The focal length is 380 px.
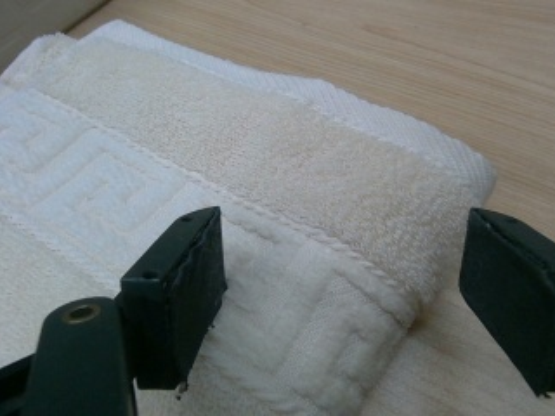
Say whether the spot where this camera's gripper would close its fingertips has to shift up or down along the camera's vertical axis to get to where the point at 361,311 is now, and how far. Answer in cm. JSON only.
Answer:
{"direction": "down", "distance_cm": 2.1}

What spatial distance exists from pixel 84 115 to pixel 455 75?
166mm

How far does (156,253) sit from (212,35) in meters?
0.198

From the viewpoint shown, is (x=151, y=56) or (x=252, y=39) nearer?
(x=151, y=56)

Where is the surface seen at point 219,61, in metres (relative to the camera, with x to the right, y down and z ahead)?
(-0.022, -0.057, 0.150)

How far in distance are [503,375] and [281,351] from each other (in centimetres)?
7.1

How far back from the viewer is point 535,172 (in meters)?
0.143

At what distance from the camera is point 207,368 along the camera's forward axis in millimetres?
92

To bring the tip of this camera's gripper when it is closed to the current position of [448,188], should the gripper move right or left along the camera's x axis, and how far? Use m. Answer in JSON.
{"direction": "right", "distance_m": 0.032}

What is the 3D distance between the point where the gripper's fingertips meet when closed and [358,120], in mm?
37

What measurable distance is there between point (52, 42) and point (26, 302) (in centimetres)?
12.0

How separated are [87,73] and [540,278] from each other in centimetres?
16.4

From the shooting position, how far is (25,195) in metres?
0.125

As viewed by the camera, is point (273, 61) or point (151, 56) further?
point (273, 61)

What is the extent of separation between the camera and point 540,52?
0.178m

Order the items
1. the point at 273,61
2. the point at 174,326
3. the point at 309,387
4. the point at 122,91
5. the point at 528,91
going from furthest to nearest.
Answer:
the point at 273,61 > the point at 528,91 > the point at 122,91 > the point at 309,387 > the point at 174,326

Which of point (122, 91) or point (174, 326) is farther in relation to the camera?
point (122, 91)

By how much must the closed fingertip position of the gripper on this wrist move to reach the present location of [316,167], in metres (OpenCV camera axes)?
(-0.007, -0.019, 0.002)

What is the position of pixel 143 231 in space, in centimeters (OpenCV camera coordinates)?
(-3.9, 0.7, 11.4)

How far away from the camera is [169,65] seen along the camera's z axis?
0.148m

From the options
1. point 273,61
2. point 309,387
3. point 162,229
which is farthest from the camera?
point 273,61

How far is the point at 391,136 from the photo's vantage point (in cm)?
11.6

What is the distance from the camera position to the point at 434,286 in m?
0.106

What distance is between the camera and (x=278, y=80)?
136 millimetres

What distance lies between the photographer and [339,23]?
21.9cm

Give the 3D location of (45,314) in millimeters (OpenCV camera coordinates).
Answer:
(-60, 28, 103)

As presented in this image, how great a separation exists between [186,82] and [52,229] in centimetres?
6.7
